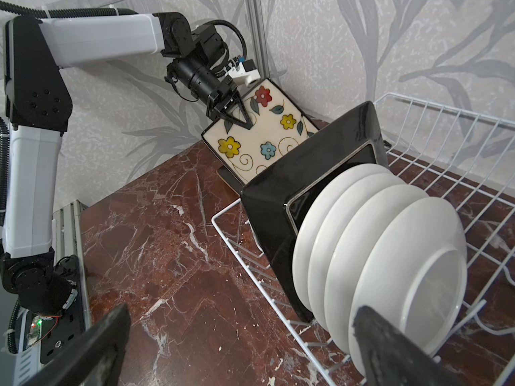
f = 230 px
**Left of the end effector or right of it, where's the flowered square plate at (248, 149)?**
Right.

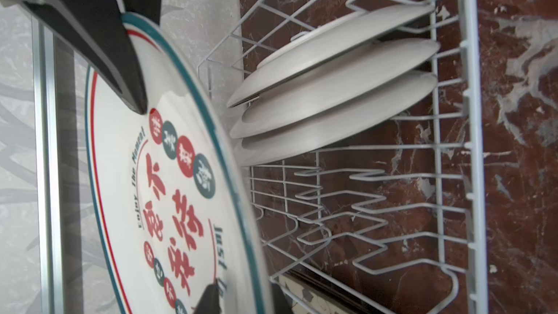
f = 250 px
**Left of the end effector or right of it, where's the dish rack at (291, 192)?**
Right.

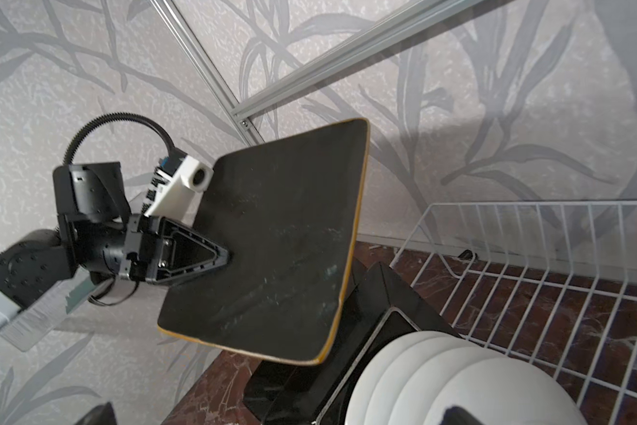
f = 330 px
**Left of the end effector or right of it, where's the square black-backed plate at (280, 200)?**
Right.

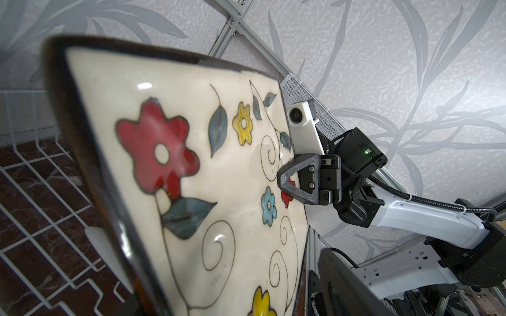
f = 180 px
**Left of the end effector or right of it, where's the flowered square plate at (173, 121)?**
Left.

